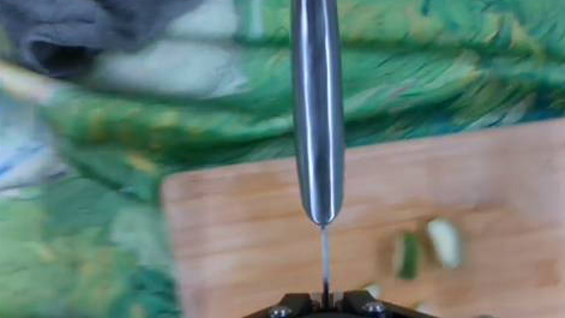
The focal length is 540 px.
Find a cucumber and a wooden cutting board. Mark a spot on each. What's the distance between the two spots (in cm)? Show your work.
Cucumber: pixel (406, 247), depth ≈ 38.1 cm
Wooden cutting board: pixel (534, 186), depth ≈ 38.9 cm
Gap in the image plane ≈ 10.2 cm
Depth gap = 38.9 − 38.1 = 0.8 cm
Straight-line distance = √(gap in the image plane² + depth gap²) = √(10.2² + 0.8²) = 10.2 cm
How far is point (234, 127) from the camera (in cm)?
36.1
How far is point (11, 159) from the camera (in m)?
0.375
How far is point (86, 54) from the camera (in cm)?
37.7
